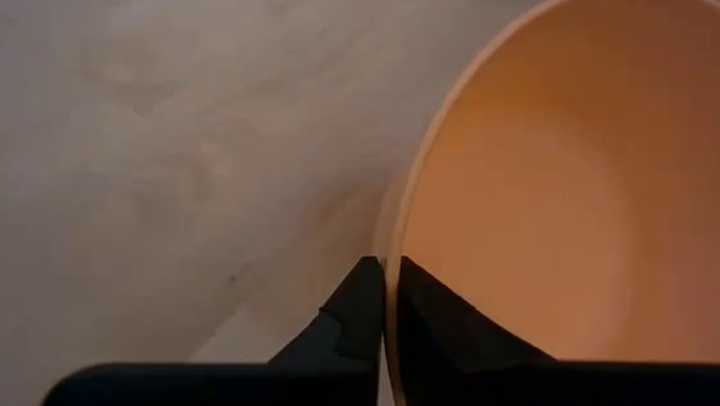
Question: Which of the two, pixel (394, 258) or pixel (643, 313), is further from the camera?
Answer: Pixel (643, 313)

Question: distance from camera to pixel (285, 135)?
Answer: 186 mm

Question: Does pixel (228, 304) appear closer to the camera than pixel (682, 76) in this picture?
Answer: No

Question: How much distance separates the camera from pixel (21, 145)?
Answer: 156 mm

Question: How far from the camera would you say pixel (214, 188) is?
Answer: 173 mm

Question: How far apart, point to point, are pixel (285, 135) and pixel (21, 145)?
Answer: 104 mm

